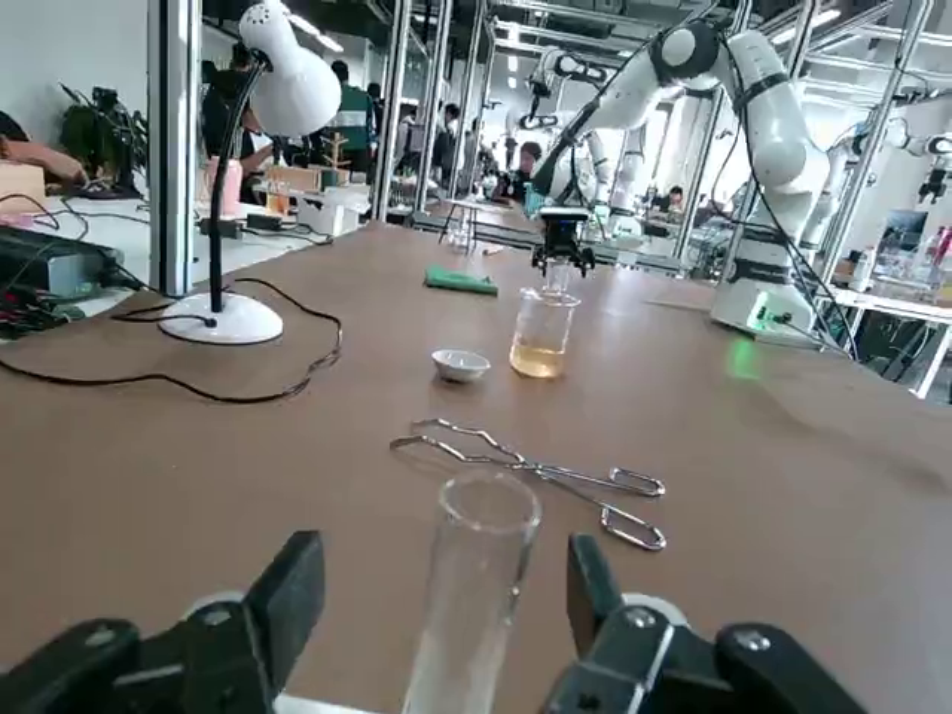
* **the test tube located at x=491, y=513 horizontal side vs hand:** right
